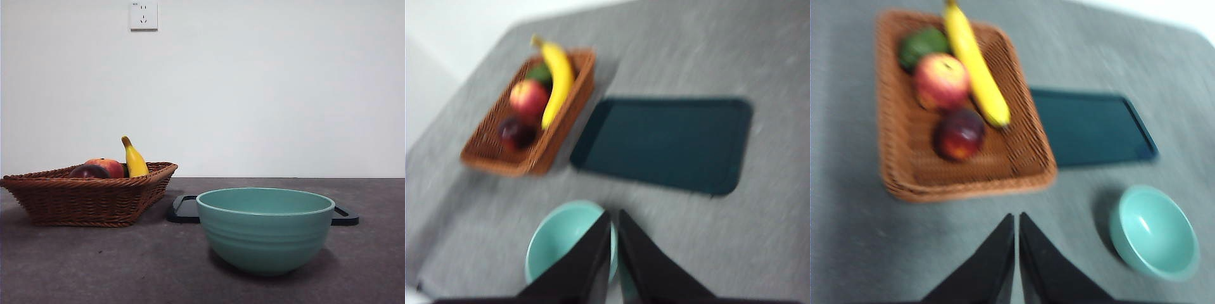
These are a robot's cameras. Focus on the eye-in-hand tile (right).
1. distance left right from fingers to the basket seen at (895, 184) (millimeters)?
My estimate is 116 mm to the left.
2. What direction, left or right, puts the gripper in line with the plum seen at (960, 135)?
Pretty sure it's left.
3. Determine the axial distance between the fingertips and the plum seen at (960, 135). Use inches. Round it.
8 in.
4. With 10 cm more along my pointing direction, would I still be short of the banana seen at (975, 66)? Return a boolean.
True
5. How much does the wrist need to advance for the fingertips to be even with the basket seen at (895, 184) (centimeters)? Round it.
Around 14 cm forward.
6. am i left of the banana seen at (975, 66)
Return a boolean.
False
